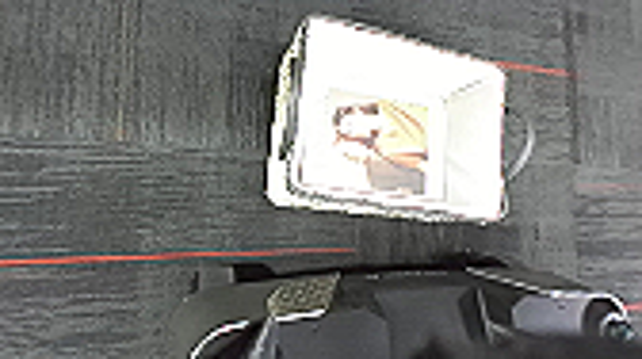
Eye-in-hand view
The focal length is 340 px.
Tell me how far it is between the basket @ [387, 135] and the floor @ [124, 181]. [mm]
452 mm
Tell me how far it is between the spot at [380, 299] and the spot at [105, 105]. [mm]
529 mm
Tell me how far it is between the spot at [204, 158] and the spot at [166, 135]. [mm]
73 mm
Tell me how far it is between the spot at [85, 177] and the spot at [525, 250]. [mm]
933 mm
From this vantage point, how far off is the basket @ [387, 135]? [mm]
607 mm
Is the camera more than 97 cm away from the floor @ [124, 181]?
no
